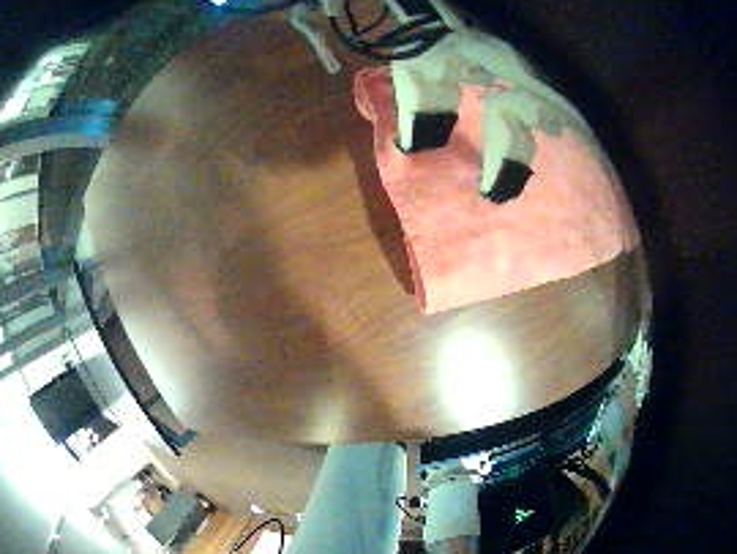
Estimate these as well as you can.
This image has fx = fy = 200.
(1) Distance of point [279, 508] from the lens?
A. 217 centimetres
B. 146 centimetres
C. 322 centimetres
Solution: B
(2) Distance of point [408, 350] from the lens?
A. 18 centimetres
B. 34 centimetres
Solution: A
(3) Distance of point [331, 334] from the lens?
A. 9 centimetres
B. 4 centimetres
C. 18 centimetres
Solution: C
(4) Distance of point [285, 388] from the lens?
A. 19 centimetres
B. 9 centimetres
C. 5 centimetres
D. 2 centimetres
Solution: A
(5) Distance of point [298, 197] from the lens?
A. 9 centimetres
B. 31 centimetres
C. 16 centimetres
Solution: C
(6) Distance of point [339, 200] from the lens?
A. 2 centimetres
B. 3 centimetres
C. 16 centimetres
D. 8 centimetres
Solution: C
(7) Find the distance between point [331, 457] and the camera.
A. 158 centimetres
B. 85 centimetres
Solution: B
